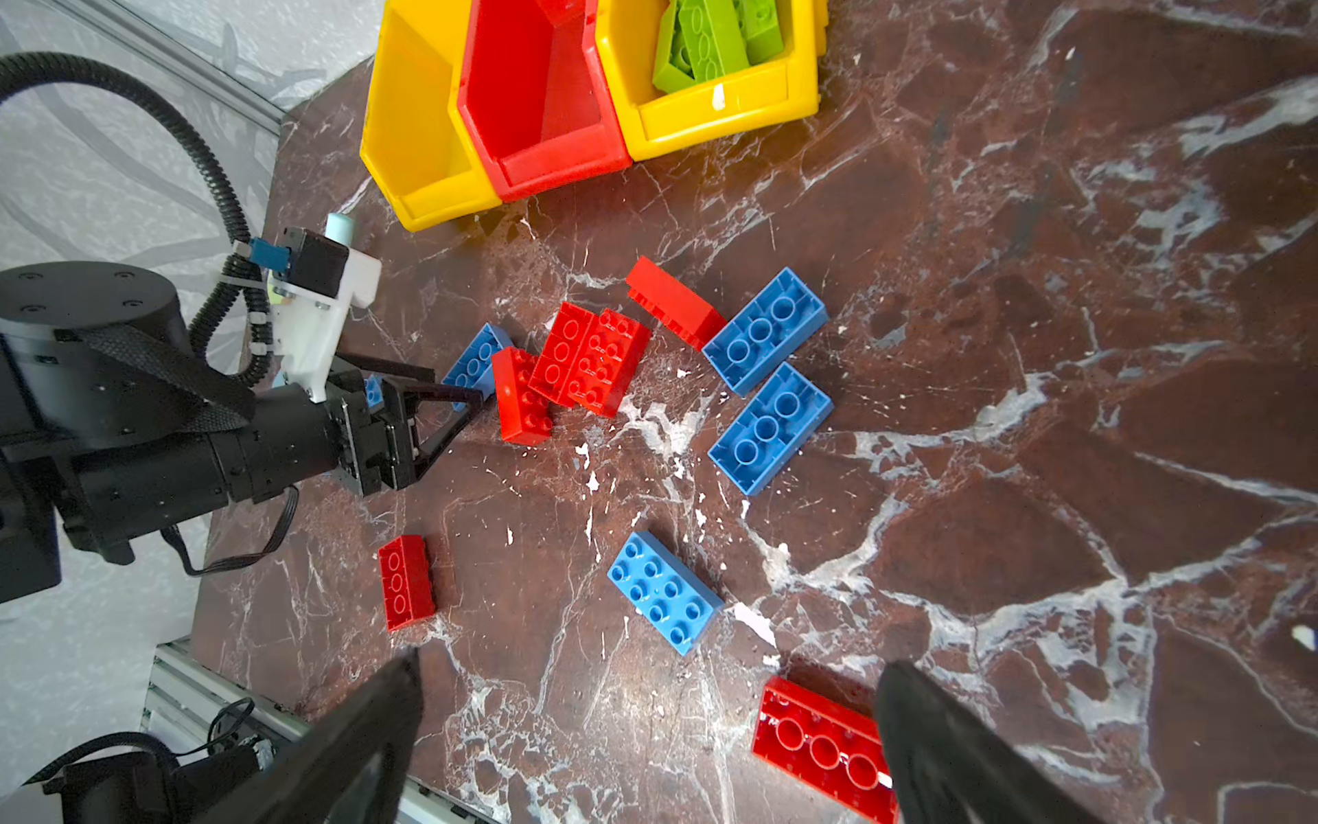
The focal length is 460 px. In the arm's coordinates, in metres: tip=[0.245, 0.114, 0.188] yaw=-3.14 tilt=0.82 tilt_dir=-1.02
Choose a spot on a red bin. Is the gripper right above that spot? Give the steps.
Red bin: at (533, 95)
Where the gripper would land: (808, 582)
Offset right in the picture ~ -0.193 m
Offset up in the picture ~ 0.354 m
Picture right, in the arm's axes = (cos(yaw), sin(yaw)) = (cos(-3.14), sin(-3.14)) = (-1.000, -0.002)
Picture up, in the arm's axes = (-sin(yaw), cos(yaw)) = (0.002, -1.000)
Move = offset right * picture right + offset up * picture up = -0.193 * (-1.000, -0.002) + 0.354 * (0.002, -1.000) = (0.194, -0.354) m
Target = tip + move = (0.245, 0.114) + (0.194, -0.354) = (0.439, -0.240) m
Distance to move = sqrt(0.194**2 + (-0.354)**2) = 0.404 m
Lined up (within 0.02 m)? 0.404 >= 0.02, so no
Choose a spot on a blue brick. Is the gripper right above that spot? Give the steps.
Blue brick: at (784, 316)
Where the gripper would land: (808, 582)
Offset right in the picture ~ -0.002 m
Offset up in the picture ~ 0.138 m
Picture right, in the arm's axes = (cos(yaw), sin(yaw)) = (cos(-3.14), sin(-3.14)) = (-1.000, -0.002)
Picture up, in the arm's axes = (-sin(yaw), cos(yaw)) = (0.002, -1.000)
Move = offset right * picture right + offset up * picture up = -0.002 * (-1.000, -0.002) + 0.138 * (0.002, -1.000) = (0.002, -0.138) m
Target = tip + move = (0.245, 0.114) + (0.002, -0.138) = (0.247, -0.024) m
Distance to move = sqrt(0.002**2 + (-0.138)**2) = 0.138 m
Lined up (within 0.02 m)? 0.138 >= 0.02, so no
